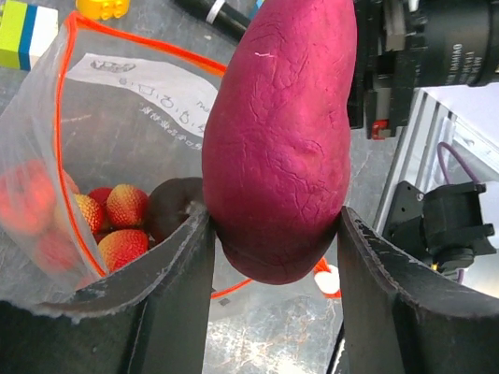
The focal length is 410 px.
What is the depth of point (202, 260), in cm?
11.2
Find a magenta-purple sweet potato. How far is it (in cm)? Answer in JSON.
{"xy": [283, 117], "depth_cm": 11.4}
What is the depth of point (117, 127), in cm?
44.9
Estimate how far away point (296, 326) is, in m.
0.45
